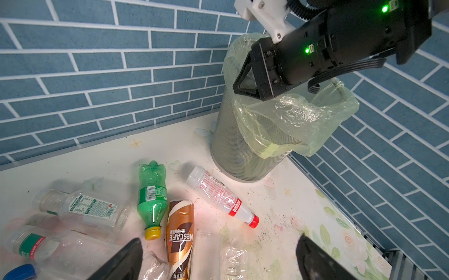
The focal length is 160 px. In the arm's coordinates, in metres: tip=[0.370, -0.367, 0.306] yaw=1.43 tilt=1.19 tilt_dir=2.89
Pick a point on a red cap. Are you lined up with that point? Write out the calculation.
Red cap: at (255, 223)
Going straight down, the gripper lands: below the picture
Gap right in the picture ≈ 0.172 m
Gap up in the picture ≈ 0.109 m
Picture right, in the arm's axes = (cos(yaw), sin(yaw)) = (cos(1.43), sin(1.43)) = (0.140, 0.990)
Picture up, in the arm's axes = (-sin(yaw), cos(yaw)) = (-0.990, 0.140)
Move = gap right × picture right + gap up × picture up = 0.172 × (0.140, 0.990) + 0.109 × (-0.990, 0.140) = (-0.084, 0.186) m
New position = tip + move = (0.370, -0.367) + (-0.084, 0.186) = (0.286, -0.181) m
Length of the move = √((-0.084)² + 0.186²) = 0.204 m
Lined up (within 0.02 m)? 0.204 ≥ 0.02, so no
